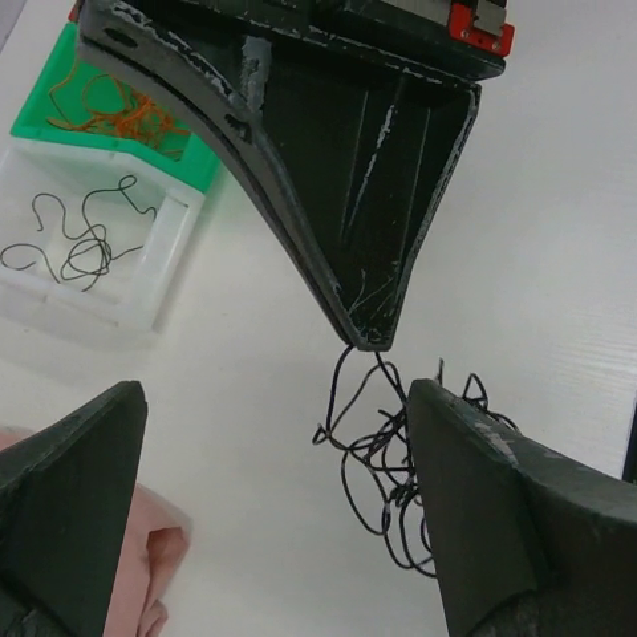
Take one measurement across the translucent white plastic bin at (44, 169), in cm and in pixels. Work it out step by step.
Actual span ≈ 12.1 cm
Edge pixels: (48, 299), (108, 151)
Apparent span = √((108 - 48)² + (299 - 151)²) = 160 px
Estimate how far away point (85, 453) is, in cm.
10.1
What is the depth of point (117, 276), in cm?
49.5
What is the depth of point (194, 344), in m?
0.45
